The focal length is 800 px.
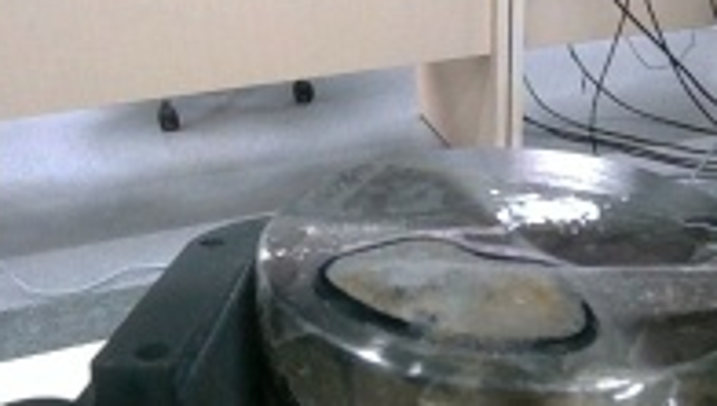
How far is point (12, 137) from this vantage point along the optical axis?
218.4 centimetres

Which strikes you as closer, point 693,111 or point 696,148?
point 696,148

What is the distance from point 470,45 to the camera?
150.2 cm

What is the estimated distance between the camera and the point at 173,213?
5.761 feet

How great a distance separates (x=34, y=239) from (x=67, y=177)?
290 mm

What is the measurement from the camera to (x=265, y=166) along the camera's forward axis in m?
1.939

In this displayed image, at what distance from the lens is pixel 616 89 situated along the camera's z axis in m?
2.043

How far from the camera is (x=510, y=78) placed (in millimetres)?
1551

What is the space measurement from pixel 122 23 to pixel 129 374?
4.459 ft

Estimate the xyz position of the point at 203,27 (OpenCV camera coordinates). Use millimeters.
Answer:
(-258, -296, 1377)

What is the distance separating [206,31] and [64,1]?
8.75 inches

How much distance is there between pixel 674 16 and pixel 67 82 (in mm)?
1146

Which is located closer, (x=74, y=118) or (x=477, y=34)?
(x=477, y=34)

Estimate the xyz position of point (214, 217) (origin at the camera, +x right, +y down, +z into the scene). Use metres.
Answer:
(-0.303, 0.032, 1.733)

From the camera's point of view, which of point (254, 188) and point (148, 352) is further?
point (254, 188)

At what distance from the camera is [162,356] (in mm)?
73

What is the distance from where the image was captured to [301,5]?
1394 mm
